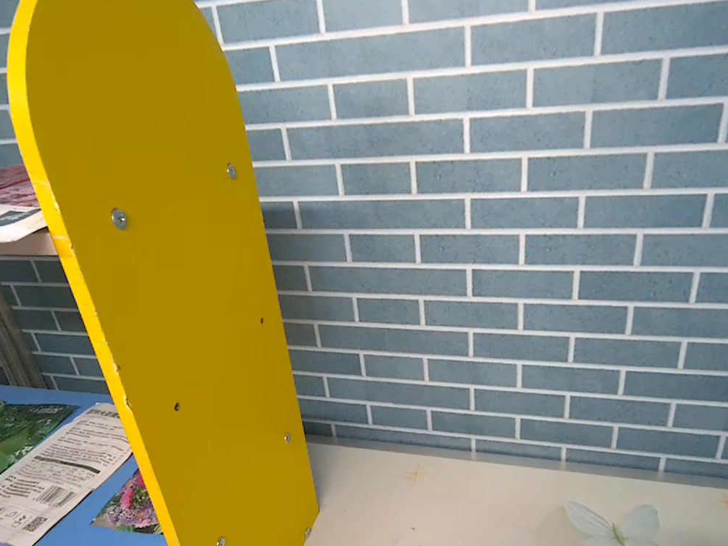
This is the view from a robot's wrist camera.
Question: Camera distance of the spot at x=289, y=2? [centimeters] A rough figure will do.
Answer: About 56 centimeters

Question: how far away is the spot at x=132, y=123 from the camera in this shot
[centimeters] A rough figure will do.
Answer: About 33 centimeters

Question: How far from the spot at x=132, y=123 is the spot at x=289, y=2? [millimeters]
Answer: About 302 millimeters

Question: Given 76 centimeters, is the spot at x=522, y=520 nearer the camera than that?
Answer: Yes

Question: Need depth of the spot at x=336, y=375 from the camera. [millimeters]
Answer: About 722 millimeters

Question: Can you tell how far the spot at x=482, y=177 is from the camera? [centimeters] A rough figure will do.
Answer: About 55 centimeters

